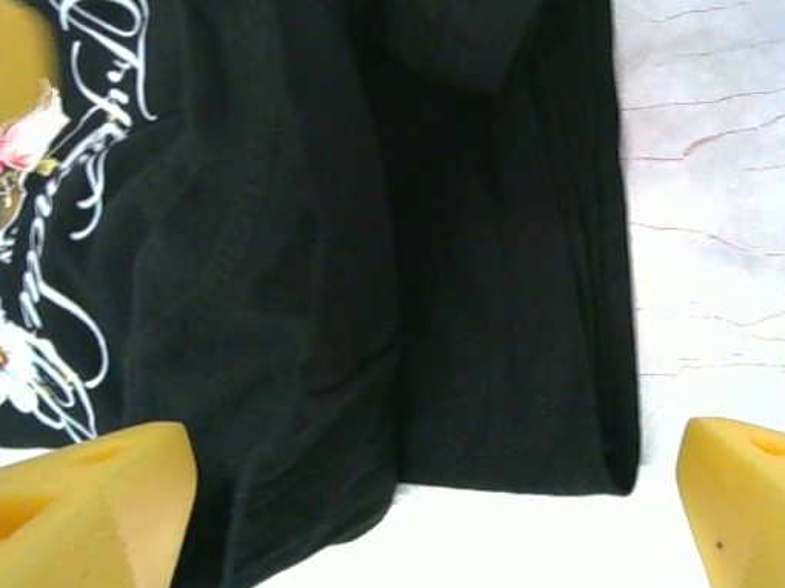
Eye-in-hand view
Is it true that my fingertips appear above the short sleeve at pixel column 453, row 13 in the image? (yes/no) No.
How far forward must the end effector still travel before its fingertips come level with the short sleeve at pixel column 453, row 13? 100 millimeters from the fingertips.
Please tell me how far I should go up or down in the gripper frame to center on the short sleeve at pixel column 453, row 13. The gripper should go 52 millimeters up.
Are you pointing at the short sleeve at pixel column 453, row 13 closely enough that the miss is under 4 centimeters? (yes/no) no
